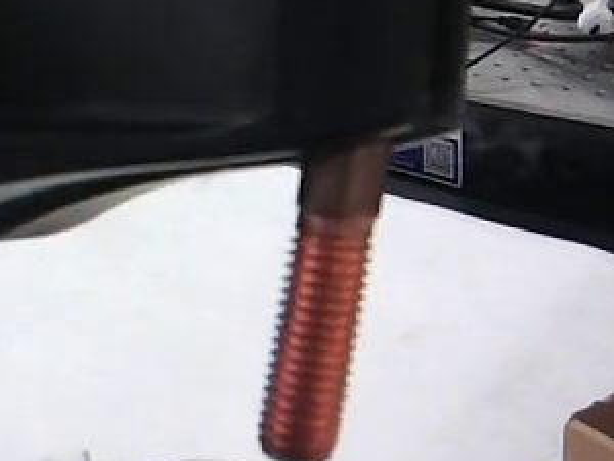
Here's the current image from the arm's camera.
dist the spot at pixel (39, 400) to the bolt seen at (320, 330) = 18 inches
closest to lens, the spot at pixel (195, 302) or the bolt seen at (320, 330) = the bolt seen at (320, 330)
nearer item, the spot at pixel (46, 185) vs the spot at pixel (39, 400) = the spot at pixel (46, 185)
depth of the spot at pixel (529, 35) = 32 inches
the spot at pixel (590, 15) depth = 30 inches
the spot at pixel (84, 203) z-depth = 5 inches
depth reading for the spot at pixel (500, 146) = 29 inches
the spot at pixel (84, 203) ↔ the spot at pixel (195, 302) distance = 20 inches
